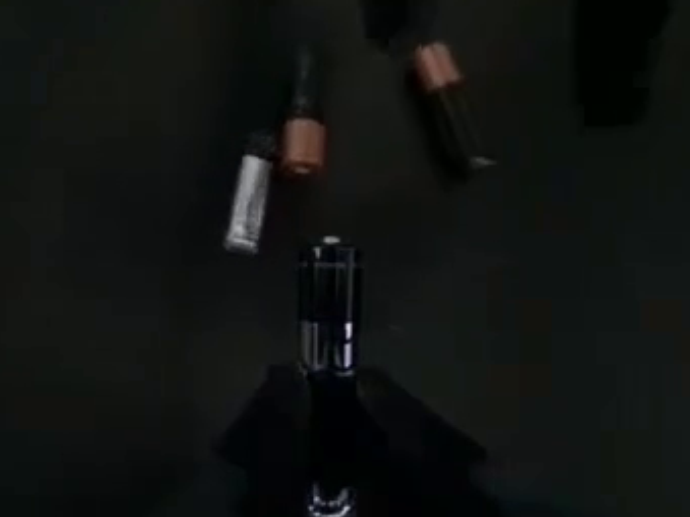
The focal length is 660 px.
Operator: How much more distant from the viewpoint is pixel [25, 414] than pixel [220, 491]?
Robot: approx. 114 mm
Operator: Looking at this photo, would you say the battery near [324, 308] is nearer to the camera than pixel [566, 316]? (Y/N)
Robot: Y
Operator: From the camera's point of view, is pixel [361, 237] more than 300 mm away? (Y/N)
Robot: N
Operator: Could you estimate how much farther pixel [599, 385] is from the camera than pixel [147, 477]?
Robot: approx. 63 mm
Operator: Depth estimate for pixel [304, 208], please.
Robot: approx. 227 mm
